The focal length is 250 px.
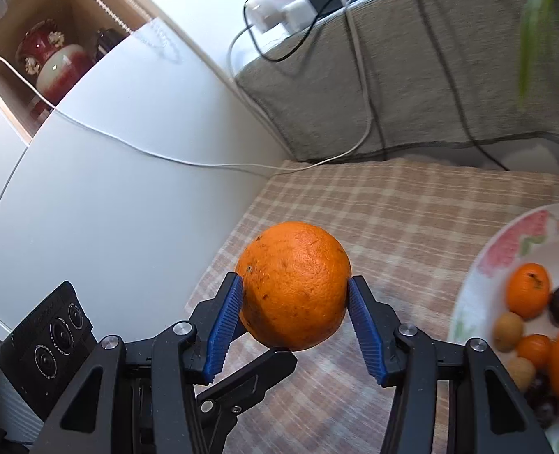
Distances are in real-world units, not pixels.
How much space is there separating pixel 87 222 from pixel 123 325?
183mm

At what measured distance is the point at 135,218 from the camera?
0.36 m

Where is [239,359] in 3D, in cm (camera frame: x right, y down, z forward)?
(-4.8, 15.5, 26.4)

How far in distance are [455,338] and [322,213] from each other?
236mm

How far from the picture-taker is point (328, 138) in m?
0.38

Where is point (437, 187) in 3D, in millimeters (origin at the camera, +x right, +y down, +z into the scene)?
(168, -41, 230)

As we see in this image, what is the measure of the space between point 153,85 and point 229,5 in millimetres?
224

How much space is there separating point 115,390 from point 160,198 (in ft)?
1.23

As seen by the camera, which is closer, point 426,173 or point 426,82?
point 426,82

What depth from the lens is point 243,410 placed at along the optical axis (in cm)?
9.6

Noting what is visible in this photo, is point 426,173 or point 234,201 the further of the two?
point 234,201

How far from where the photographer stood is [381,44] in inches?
7.14

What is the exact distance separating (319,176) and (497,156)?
0.858ft

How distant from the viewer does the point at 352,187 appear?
321 millimetres

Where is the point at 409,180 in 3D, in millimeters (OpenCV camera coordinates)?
(149, -53, 260)

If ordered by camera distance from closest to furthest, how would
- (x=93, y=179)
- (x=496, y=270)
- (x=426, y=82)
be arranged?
(x=496, y=270)
(x=426, y=82)
(x=93, y=179)

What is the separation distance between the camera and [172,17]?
296 mm

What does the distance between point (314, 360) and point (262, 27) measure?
0.39m

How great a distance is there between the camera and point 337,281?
0.11 metres

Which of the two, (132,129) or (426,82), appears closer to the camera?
(426,82)

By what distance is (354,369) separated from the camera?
18.2 cm

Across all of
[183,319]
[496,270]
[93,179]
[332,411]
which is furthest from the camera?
[183,319]

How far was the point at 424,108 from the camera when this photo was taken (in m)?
0.21
